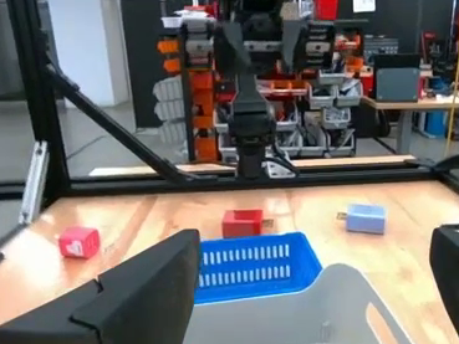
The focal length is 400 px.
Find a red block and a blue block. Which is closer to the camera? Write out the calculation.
Red block: pixel (78, 241), depth ≈ 50.4 cm
Blue block: pixel (366, 216), depth ≈ 56.0 cm
Comparison: 50.4 < 56.0
Closer to the camera: red block
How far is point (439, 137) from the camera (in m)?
3.784
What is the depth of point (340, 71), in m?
2.246
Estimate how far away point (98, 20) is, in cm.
474.1
